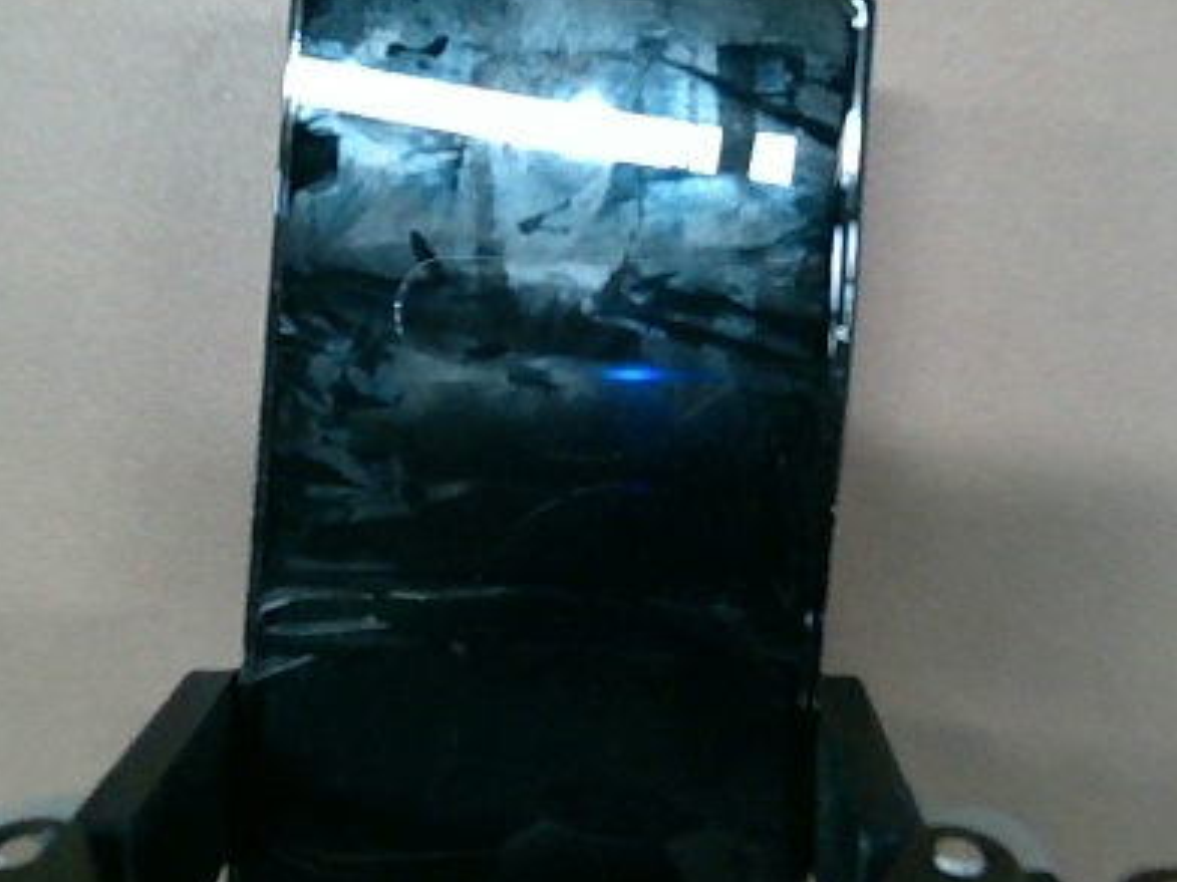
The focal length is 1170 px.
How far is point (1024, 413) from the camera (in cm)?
18.0
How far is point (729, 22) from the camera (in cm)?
13.6
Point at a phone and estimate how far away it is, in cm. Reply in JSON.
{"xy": [573, 182], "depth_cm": 13.7}
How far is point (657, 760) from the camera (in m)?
0.136
